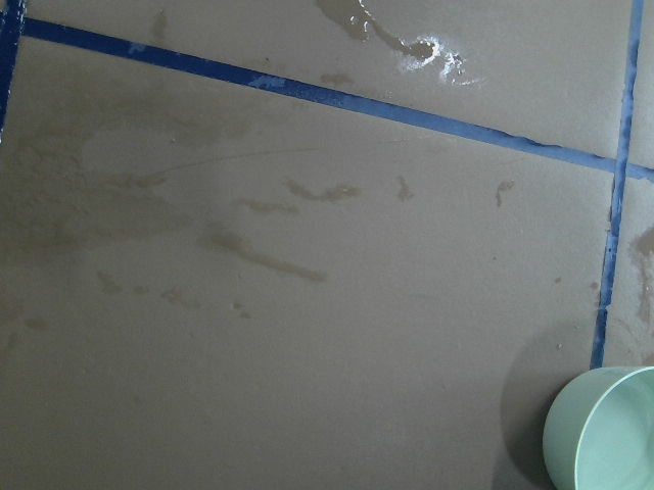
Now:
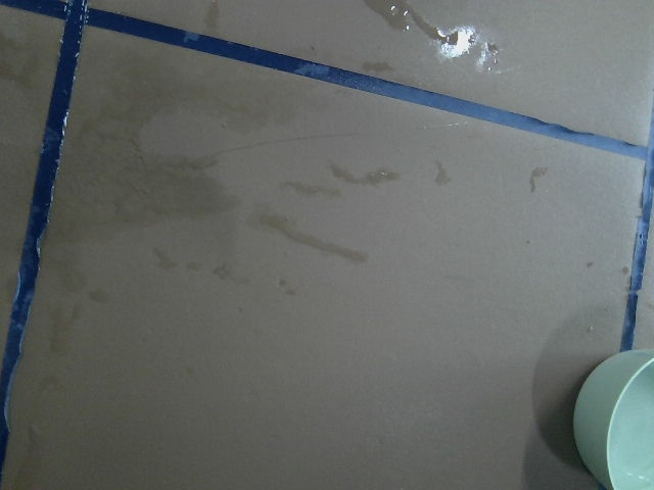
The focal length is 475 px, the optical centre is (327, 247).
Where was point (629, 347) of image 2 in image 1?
[600, 364]
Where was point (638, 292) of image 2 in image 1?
[607, 307]
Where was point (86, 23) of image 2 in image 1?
[22, 34]
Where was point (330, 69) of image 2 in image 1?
[286, 82]
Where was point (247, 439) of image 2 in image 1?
[201, 471]
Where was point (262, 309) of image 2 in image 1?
[215, 334]
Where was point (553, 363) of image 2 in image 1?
[521, 383]
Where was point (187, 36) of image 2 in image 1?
[132, 47]
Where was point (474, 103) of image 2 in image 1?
[438, 116]
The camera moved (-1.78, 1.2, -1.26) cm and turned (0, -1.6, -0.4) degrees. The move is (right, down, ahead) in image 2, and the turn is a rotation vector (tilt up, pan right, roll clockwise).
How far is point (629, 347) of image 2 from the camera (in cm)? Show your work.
Match in image 1: (600, 364)
Lens distortion: small
Corrected for the turn = (600, 364) rotated by (0, 1.6, 0.4) degrees = (617, 368)
Parallax in y = 368 - 347 = 21 px
Pixels from centre = 368 - 247 = 121 px
Depth = (focal length · move down - pixels from centre · move ahead) / parallax = (475 · 1.2 - 121 · (-1.26)) / 21 = (570 - (-152.46)) / 21 = 722.46 / 21 = 34.4 cm
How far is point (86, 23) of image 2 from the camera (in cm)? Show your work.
Match in image 1: (22, 34)
Lens distortion: small
Corrected for the turn = (22, 34) rotated by (0, 1.6, 0.4) degrees = (42, 36)
Parallax in x = 42 - 86 = -44 px
Pixels from centre = 42 - 327 = -285 px
Depth = (focal length · move right - pixels from centre · move ahead) / parallax = (475 · (-1.78) - (-285) · (-1.26)) / (-44) = (-845.5 - 359.1) / (-44) = -1204.6 / (-44) = 27.4 cm
